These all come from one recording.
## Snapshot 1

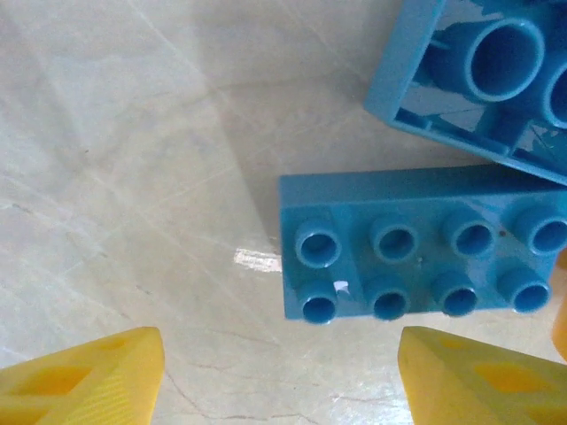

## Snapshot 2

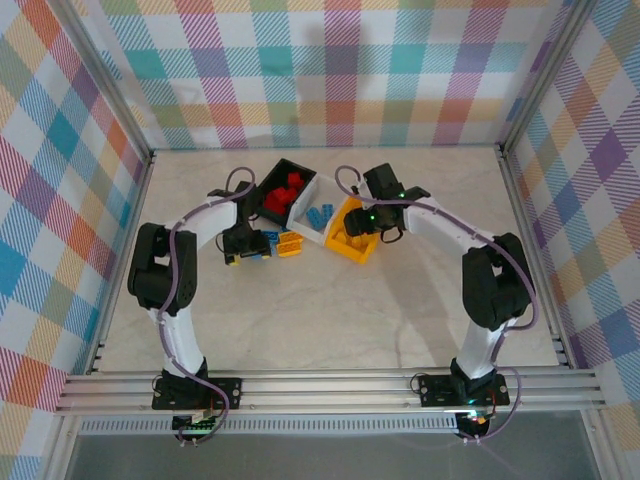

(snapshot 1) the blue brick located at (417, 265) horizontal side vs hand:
Right
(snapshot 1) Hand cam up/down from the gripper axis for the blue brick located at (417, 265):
Up
